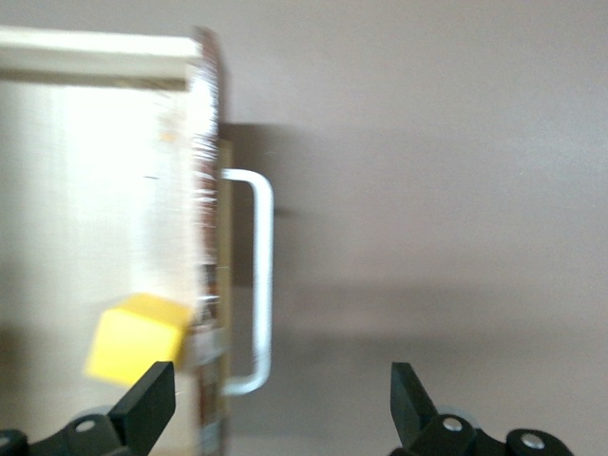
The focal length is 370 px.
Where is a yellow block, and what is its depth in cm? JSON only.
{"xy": [140, 332], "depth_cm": 24.9}
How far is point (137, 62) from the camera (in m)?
0.237
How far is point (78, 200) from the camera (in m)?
0.283
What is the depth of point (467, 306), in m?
0.414
